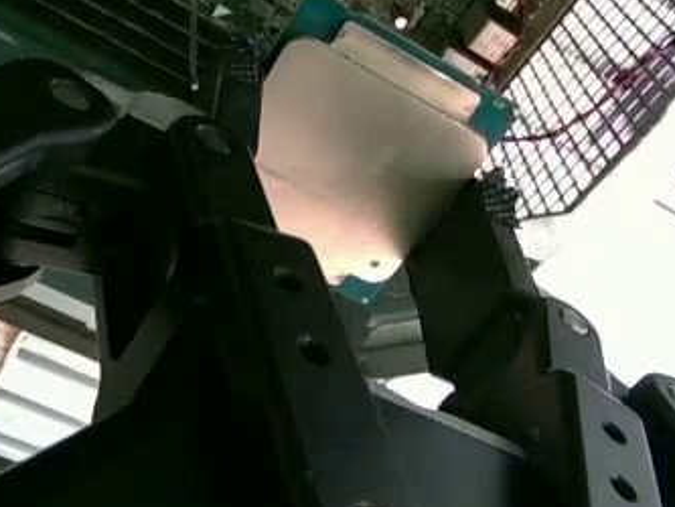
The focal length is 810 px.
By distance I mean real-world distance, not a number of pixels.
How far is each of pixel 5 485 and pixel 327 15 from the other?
9.4 cm

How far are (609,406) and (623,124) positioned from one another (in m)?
0.14

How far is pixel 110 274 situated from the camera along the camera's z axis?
10.6 centimetres

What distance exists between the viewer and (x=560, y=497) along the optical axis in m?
0.09

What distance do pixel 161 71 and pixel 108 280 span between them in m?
0.26

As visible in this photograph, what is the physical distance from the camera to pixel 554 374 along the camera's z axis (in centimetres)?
10.5

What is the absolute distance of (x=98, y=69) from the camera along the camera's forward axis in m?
0.35

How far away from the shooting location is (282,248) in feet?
0.30

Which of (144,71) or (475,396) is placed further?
(144,71)

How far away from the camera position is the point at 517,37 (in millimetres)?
315

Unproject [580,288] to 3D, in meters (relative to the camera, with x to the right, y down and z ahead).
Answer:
(0.134, 0.019, 0.453)

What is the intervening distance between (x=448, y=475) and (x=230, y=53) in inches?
3.31

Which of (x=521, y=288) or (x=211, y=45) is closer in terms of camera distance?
(x=521, y=288)

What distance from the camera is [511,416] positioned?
0.11 metres

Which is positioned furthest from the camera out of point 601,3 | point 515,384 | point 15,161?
point 601,3

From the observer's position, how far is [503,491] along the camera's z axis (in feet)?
0.28

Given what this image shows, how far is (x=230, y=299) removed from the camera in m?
0.08

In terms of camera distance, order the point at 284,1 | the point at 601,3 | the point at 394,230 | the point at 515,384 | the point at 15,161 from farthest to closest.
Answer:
1. the point at 284,1
2. the point at 601,3
3. the point at 394,230
4. the point at 515,384
5. the point at 15,161

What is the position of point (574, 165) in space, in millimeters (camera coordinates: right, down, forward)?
(70, -26, 240)

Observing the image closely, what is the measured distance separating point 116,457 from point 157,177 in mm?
47

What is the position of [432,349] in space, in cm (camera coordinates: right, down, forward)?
(1.6, 1.6, 14.1)

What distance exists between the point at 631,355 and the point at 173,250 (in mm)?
437

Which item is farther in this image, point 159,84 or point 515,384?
point 159,84
